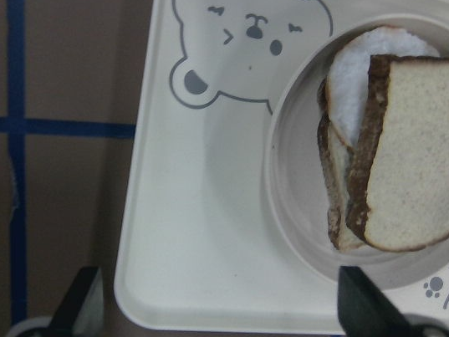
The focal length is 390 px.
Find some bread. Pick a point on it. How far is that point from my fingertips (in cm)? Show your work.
Where the fingertips would meet: pixel (216, 276), depth: about 16.0 cm
Bread: pixel (400, 171), depth: about 24.9 cm
Forward = object depth - fingertip depth = 24.9 - 16.0 = 8.9 cm
Right of the fingertips: about 12.5 cm
Down from the fingertips: about -3.6 cm
Total distance = sqrt(forward^2 + right^2 + down^2) = sqrt(8.9^2 + 12.5^2 + (-3.6)^2) = 15.8 cm
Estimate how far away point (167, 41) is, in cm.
25.4
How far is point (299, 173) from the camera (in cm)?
27.8
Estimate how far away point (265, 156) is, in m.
0.269
